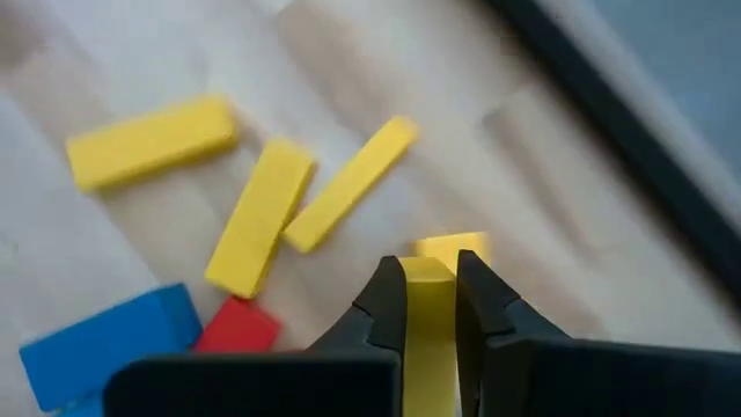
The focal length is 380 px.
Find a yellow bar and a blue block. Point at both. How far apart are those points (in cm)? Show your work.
Yellow bar: at (315, 221), depth ≈ 17.4 cm
Blue block: at (151, 326), depth ≈ 16.1 cm
Difference across the image ≈ 8.3 cm
Depth difference = 17.4 − 16.1 = 1.3 cm
Total distance = √(difference across the image² + depth difference²) = √(8.3² + 1.3²) = 8.4 cm
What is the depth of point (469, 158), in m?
0.207
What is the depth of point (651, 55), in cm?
22.1
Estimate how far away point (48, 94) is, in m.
0.196
